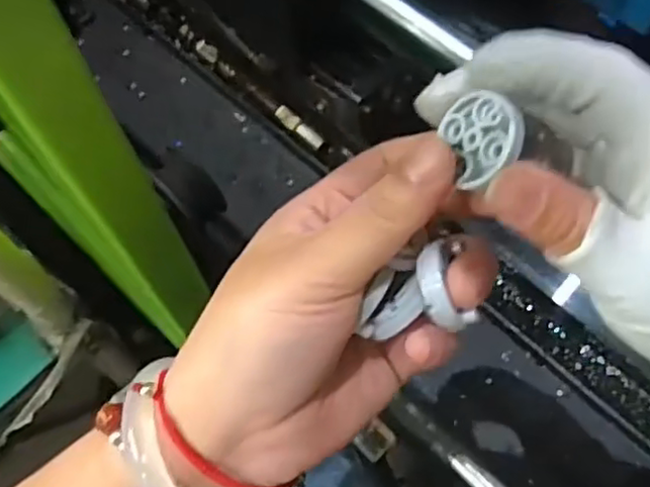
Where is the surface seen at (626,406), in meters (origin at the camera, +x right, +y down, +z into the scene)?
(0.221, 0.120, 0.458)

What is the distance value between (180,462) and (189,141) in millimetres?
428

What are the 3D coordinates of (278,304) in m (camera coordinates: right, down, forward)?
(-0.012, 0.018, 0.198)

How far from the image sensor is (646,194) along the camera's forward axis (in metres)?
0.19

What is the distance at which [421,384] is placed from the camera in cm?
48.7

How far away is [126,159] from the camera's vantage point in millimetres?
246

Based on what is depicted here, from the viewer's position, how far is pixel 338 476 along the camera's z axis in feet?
1.67

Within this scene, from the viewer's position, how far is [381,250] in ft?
0.64

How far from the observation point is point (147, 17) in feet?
2.24

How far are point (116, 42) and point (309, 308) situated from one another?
560 millimetres

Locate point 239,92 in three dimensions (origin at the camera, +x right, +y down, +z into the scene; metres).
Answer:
(-0.074, -0.138, 0.621)

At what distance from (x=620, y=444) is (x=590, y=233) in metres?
0.33

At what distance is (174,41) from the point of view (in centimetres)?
66.5

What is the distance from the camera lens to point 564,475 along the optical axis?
0.45 meters

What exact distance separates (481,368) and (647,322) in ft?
0.99

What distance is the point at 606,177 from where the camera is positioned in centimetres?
20.2

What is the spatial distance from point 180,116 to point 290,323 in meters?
0.46
